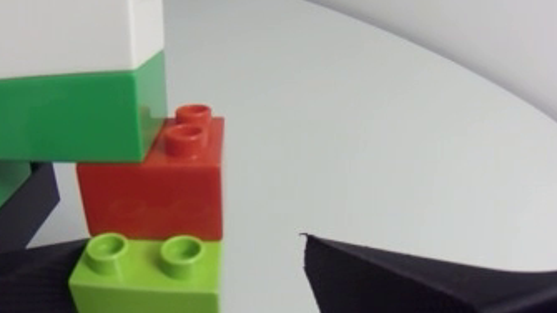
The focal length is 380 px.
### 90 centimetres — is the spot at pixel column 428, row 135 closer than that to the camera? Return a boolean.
true

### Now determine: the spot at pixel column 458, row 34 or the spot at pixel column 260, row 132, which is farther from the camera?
the spot at pixel column 458, row 34

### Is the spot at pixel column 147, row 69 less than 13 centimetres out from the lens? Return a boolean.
true

